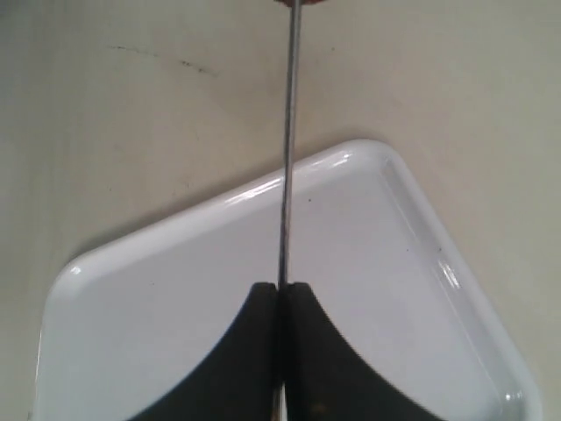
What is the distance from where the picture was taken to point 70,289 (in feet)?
1.010

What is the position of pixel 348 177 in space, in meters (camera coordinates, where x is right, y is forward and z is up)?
(0.046, 0.284, 0.010)

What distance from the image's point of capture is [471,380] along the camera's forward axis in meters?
0.199

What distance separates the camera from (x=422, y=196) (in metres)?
0.252

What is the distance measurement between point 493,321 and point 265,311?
6.03 inches

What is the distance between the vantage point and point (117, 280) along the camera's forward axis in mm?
303

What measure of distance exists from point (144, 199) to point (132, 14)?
0.967ft

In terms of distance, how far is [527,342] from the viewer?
0.663 ft

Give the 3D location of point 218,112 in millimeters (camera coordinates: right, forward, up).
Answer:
(-52, 368, 69)

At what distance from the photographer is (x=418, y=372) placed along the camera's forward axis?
0.684 ft

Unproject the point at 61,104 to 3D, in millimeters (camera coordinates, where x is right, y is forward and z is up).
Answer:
(-231, 464, 94)

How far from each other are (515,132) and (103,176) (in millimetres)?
314

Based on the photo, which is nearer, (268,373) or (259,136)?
(268,373)

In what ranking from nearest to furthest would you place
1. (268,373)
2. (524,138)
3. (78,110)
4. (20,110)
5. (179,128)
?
(268,373) → (524,138) → (179,128) → (78,110) → (20,110)

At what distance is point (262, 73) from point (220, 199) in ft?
0.451

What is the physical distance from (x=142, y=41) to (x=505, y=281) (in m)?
0.427

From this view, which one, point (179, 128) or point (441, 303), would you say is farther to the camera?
point (179, 128)

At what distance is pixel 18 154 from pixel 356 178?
0.351m

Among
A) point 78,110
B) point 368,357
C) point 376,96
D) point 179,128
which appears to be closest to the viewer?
point 368,357

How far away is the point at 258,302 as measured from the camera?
0.333 ft

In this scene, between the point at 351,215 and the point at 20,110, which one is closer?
the point at 351,215

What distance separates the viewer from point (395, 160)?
271 millimetres

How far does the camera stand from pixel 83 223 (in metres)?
0.350
